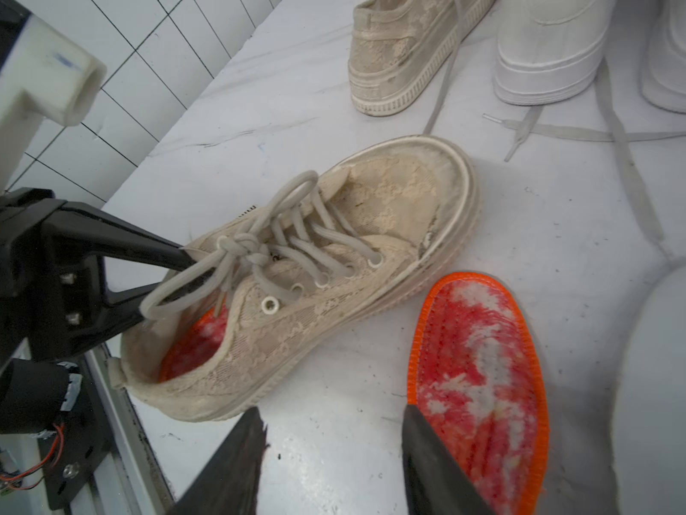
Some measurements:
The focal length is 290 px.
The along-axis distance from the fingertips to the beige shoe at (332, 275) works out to 78 millimeters.
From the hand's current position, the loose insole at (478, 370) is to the right.
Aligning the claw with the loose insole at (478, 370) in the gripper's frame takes 89 millimeters to the right and 50 millimeters down.
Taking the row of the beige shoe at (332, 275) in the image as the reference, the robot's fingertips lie below it.
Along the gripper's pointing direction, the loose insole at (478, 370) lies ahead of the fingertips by 68 millimeters.
